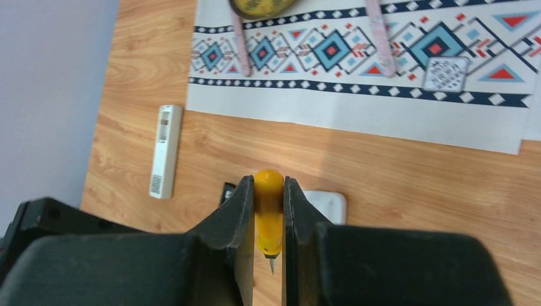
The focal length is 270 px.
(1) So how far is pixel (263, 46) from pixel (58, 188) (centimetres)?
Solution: I'd say 65.1 cm.
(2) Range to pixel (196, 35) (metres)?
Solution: The depth is 0.423 m.
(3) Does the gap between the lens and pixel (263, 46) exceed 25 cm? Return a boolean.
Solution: true
